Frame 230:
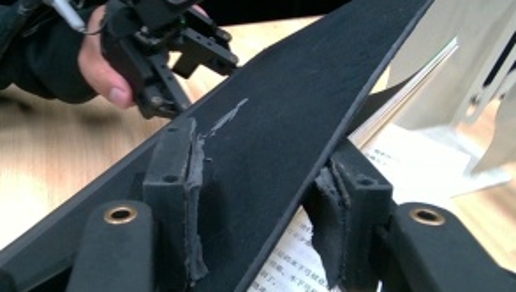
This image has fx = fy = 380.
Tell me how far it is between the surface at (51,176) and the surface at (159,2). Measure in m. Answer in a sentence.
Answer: In the real scene, the surface at (51,176) and the surface at (159,2) are separated by 0.181 meters, point to point.
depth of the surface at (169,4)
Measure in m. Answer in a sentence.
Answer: The distance between the camera and the surface at (169,4) comes out to 0.236 meters.
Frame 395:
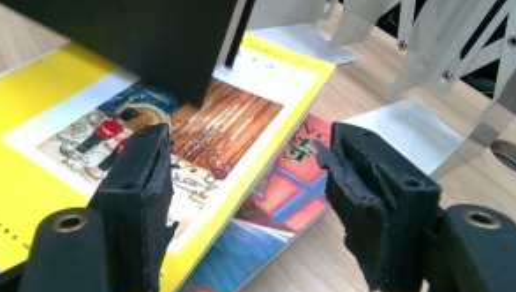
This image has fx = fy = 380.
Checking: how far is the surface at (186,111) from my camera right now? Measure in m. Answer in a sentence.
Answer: The scene depth at the surface at (186,111) is 0.205 meters.
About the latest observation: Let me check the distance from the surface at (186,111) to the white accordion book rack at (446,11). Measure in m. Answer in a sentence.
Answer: The direct distance between the surface at (186,111) and the white accordion book rack at (446,11) works out to 0.239 meters.
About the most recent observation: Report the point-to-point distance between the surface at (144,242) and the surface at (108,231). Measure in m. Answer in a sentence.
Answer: Between the surface at (144,242) and the surface at (108,231), the distance is 0.007 meters.
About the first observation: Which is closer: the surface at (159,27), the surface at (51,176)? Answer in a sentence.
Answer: Of the surface at (159,27) and the surface at (51,176), the lower depth value goes to the surface at (159,27).
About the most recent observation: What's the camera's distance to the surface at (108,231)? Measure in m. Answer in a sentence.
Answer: Along the camera's viewing axis, the surface at (108,231) is 0.068 meters out.
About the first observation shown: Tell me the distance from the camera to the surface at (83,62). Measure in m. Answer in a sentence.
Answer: The distance from the camera to the surface at (83,62) is 0.263 meters.
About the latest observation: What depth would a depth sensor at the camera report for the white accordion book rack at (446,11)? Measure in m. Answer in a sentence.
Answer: The white accordion book rack at (446,11) appears at a camera distance of 0.318 meters.
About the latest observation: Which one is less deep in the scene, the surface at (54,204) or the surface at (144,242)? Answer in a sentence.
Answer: Comparing the surface at (54,204) with the surface at (144,242), the nearer to the camera is the surface at (144,242).
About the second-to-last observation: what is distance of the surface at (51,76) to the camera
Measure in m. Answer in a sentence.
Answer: Seen from the camera, the surface at (51,76) lies at a depth of 0.287 meters.
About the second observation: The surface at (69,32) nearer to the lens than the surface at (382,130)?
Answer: yes
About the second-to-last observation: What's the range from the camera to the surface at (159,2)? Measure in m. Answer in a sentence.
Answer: The distance between the camera and the surface at (159,2) comes out to 0.235 meters.
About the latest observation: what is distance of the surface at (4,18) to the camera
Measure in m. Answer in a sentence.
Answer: The depth of the surface at (4,18) is 0.324 meters.
